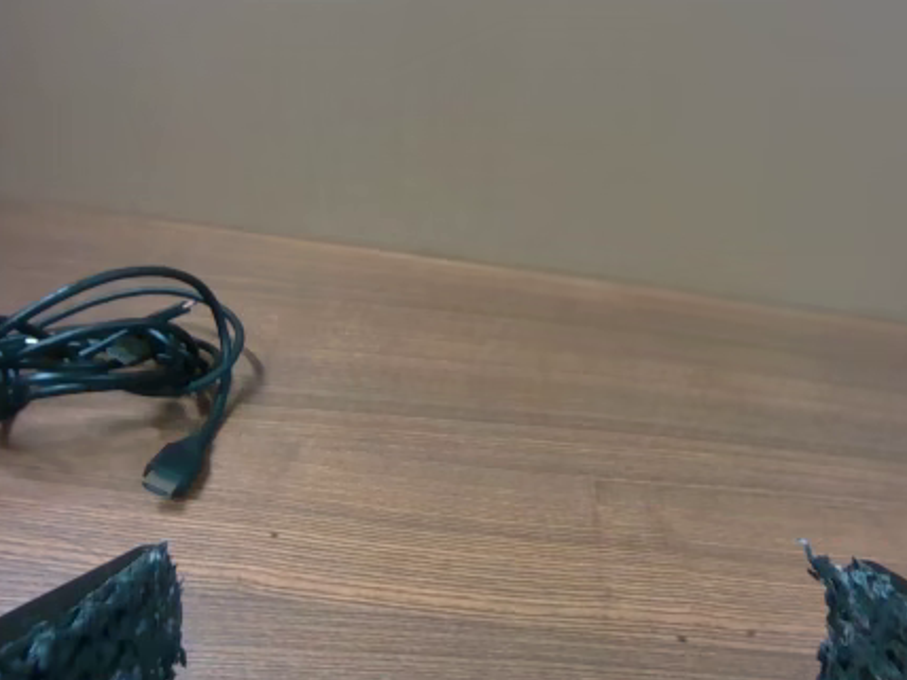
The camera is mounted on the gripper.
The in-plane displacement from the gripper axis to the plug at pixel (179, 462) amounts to 16.3cm left and 12.5cm down.
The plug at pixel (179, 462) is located 28.8cm from the end effector's fingertips.
